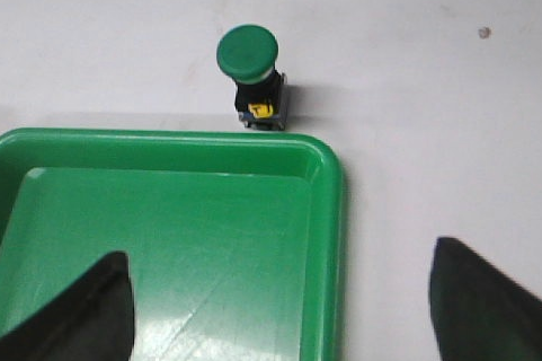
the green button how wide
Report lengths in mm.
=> Around 36 mm.
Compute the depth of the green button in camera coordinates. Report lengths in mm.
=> Around 335 mm.
